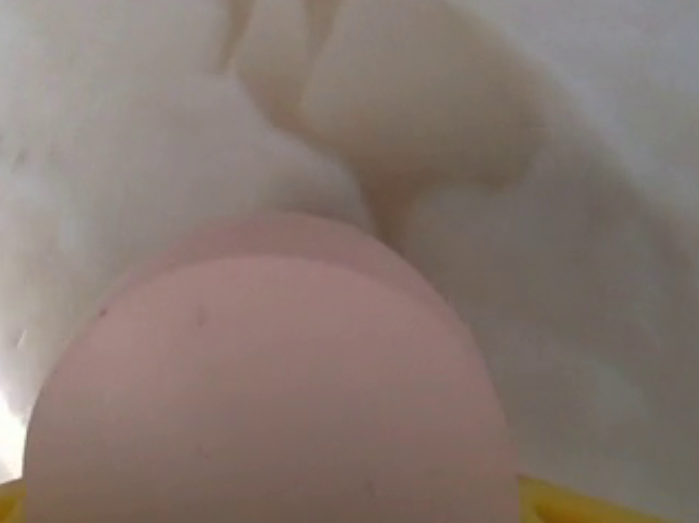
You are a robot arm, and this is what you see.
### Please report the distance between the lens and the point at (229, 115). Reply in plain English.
Along the camera's viewing axis, the point at (229, 115) is 9.9 centimetres out.

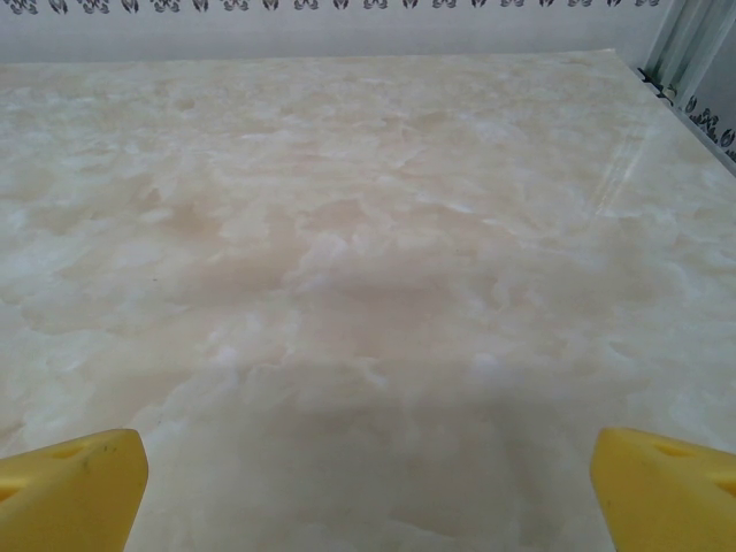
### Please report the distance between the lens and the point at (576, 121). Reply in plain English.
Along the camera's viewing axis, the point at (576, 121) is 33.1 centimetres out.

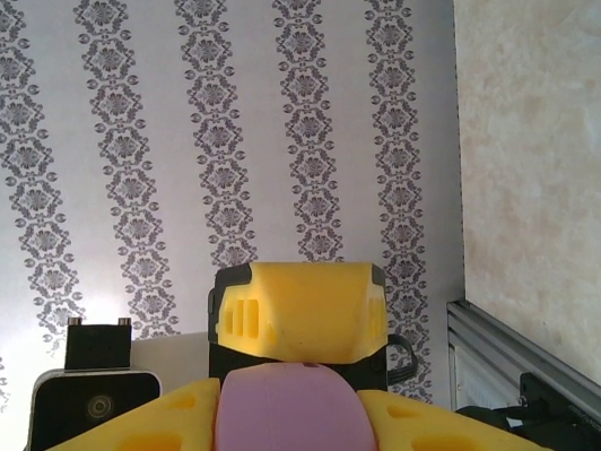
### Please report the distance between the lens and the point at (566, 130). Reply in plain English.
Along the camera's viewing axis, the point at (566, 130) is 41.8 centimetres out.

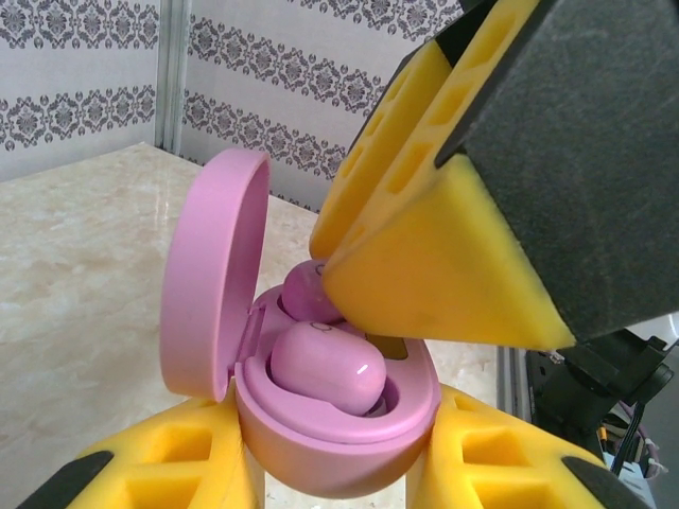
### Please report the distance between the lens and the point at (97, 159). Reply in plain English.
Along the camera's viewing axis, the point at (97, 159) is 69.8 centimetres out.

